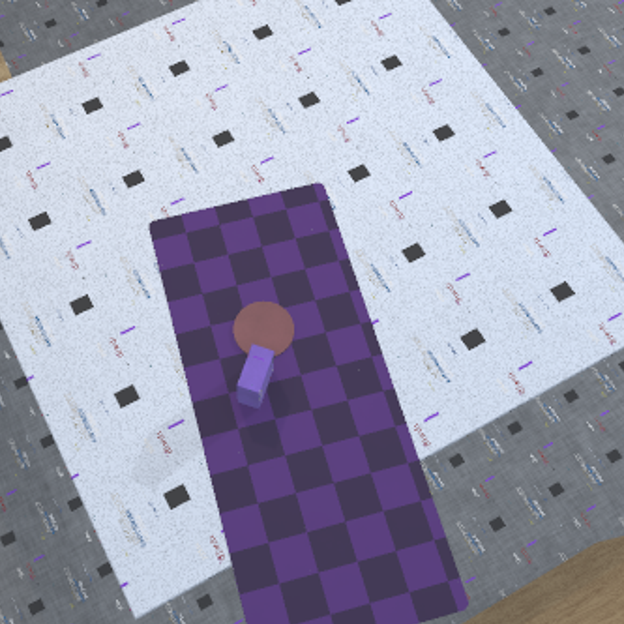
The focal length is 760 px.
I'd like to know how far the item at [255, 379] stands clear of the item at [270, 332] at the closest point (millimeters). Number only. 9
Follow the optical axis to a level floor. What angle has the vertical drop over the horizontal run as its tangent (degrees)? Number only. 67
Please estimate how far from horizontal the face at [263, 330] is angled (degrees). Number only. 0
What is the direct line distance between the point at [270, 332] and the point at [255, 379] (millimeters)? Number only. 129
